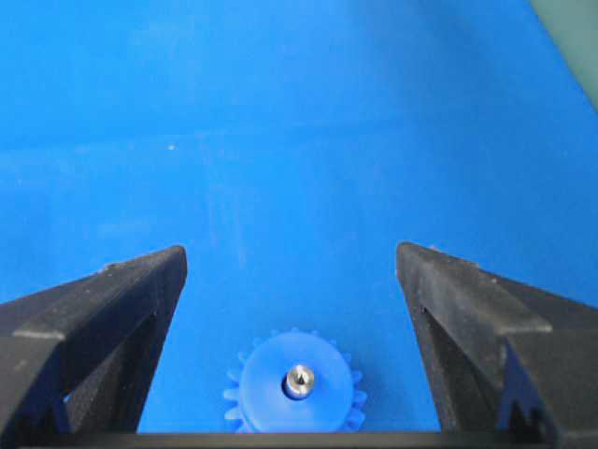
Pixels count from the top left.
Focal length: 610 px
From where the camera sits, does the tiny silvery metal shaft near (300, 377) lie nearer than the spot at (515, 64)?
Yes.
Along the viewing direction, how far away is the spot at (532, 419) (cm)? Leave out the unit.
8.4
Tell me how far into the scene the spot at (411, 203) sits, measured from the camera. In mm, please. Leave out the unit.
366
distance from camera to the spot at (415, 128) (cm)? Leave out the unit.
39.9
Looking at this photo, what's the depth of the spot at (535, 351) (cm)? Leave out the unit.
8.4
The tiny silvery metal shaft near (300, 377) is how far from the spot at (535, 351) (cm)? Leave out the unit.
17.8
